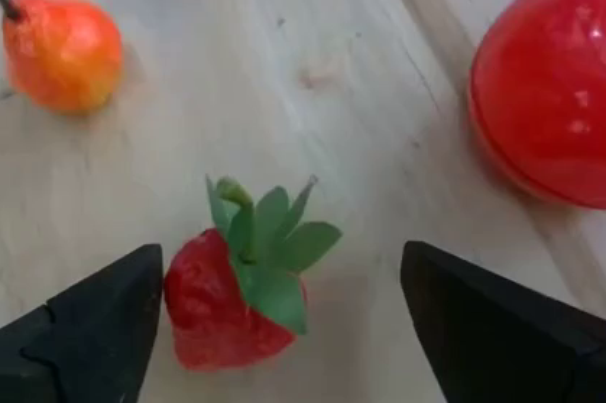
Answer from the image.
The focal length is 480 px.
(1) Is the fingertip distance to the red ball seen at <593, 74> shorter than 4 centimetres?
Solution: No.
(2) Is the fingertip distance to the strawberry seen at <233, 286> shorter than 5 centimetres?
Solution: Yes.
